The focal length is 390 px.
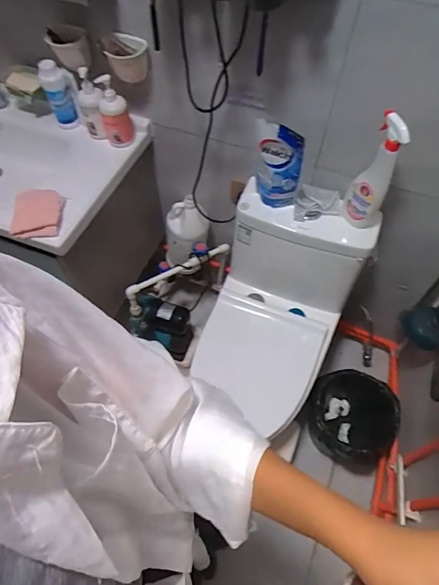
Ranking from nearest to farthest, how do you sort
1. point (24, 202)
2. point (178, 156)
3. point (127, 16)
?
point (127, 16)
point (24, 202)
point (178, 156)

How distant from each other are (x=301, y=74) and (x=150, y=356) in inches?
33.87

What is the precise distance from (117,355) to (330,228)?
0.893m

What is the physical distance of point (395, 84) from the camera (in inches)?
32.90

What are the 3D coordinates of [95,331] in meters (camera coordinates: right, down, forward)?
(-0.098, 0.031, 0.304)

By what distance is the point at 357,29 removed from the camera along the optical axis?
793mm

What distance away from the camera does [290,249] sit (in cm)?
111.5

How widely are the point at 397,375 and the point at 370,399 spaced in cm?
16.9

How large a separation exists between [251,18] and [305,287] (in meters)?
0.722

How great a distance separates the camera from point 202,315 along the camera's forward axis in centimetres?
173.1

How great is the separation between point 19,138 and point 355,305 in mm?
1279

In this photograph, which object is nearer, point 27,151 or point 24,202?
point 24,202

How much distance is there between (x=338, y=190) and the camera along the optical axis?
1104 mm

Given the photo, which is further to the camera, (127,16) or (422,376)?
(422,376)

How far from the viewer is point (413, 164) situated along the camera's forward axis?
972 mm

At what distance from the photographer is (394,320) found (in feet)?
4.836

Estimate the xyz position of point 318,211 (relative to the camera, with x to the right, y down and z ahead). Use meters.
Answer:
(0.270, -0.220, 1.066)

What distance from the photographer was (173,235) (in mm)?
1340

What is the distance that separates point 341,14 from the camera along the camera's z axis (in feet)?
2.540

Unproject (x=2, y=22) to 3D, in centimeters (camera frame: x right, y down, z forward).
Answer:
(-49.8, -61.9, 90.5)

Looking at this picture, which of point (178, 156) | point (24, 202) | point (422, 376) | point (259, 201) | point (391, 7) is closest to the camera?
point (391, 7)

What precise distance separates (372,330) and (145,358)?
4.610ft

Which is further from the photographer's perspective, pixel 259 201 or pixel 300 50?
pixel 259 201
